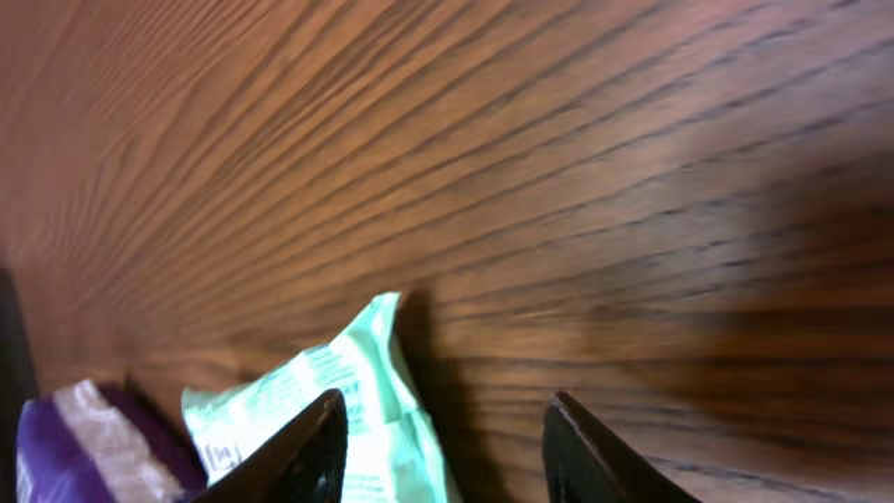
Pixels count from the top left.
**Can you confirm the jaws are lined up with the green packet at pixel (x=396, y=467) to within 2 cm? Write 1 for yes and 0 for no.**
0

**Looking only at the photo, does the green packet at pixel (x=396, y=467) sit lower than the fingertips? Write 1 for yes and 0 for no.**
1.

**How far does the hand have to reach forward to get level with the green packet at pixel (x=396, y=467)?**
Looks like 1.9 cm.

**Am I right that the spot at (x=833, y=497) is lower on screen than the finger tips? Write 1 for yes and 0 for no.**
1.

